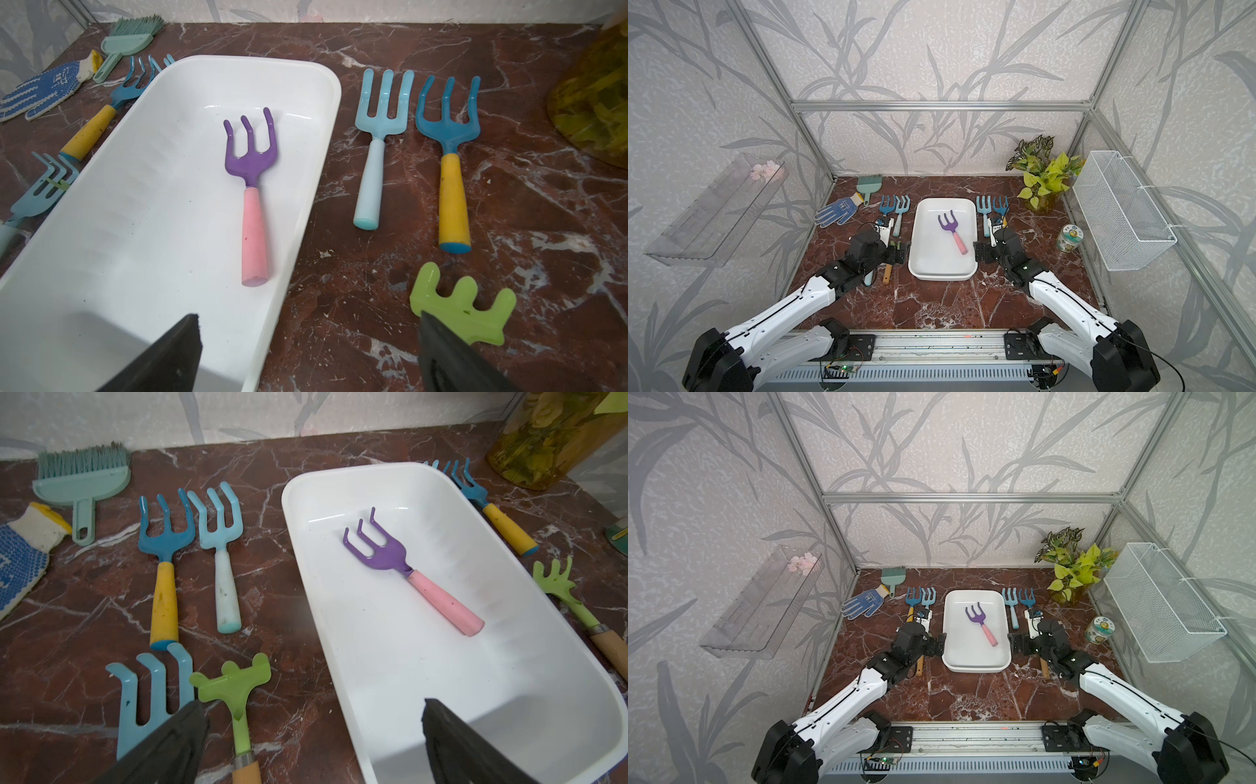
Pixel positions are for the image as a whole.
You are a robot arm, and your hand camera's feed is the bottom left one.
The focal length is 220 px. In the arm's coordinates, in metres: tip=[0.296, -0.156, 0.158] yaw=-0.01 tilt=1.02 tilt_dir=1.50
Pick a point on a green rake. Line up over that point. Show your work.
Green rake: pixel (234, 686)
Where the gripper would land: (297, 720)
Offset right in the picture ≈ -0.064 m
Offset up in the picture ≈ 0.027 m
Picture right, in the arm's axes = (cos(yaw), sin(yaw)) = (cos(-0.01), sin(-0.01)) = (1.000, -0.010)
Picture up, in the arm's axes = (-sin(yaw), cos(yaw)) = (0.010, 1.000)
Move = offset right * picture right + offset up * picture up = -0.064 * (1.000, -0.010) + 0.027 * (0.010, 1.000) = (-0.064, 0.028) m
New position = tip + move = (0.296, -0.156) + (-0.064, 0.028) = (0.232, -0.128) m
Length of the move = sqrt((-0.064)^2 + 0.028^2) = 0.070 m
Lined up to begin with (within 0.02 m)? 0.070 >= 0.02, so no
